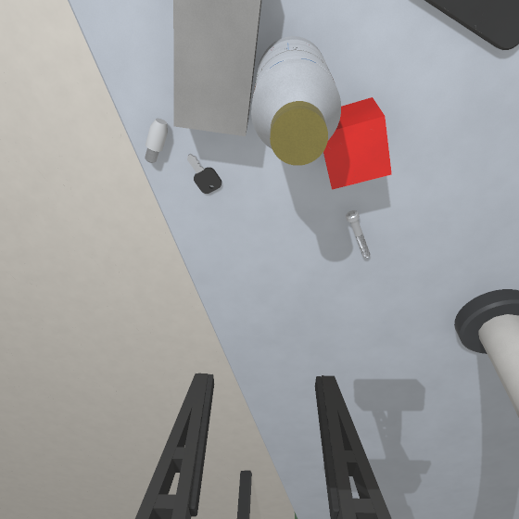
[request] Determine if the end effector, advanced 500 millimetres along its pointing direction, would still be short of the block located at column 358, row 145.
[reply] no
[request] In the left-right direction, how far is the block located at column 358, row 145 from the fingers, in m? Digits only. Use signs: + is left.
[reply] -0.070
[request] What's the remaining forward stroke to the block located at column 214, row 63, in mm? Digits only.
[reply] 227
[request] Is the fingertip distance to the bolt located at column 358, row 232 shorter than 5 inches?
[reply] no
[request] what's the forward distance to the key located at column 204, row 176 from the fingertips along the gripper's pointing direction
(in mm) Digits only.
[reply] 266
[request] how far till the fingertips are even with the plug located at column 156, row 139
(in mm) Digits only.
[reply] 254
